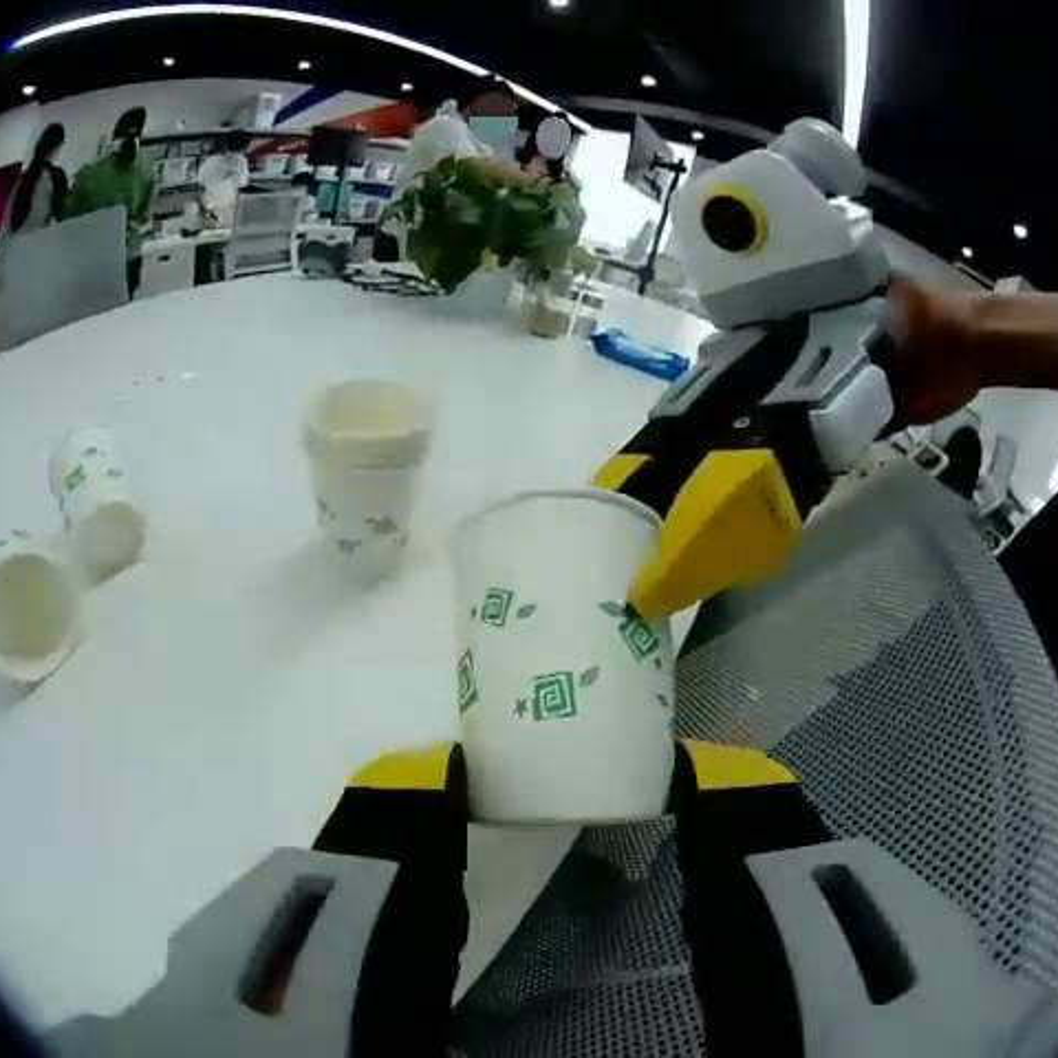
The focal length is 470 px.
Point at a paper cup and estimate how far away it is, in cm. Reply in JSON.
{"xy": [563, 671], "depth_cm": 10.3}
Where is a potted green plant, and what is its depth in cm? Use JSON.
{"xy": [470, 219], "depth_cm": 61.5}
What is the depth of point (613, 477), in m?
0.152
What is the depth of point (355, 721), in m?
0.190
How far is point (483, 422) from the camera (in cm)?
46.0
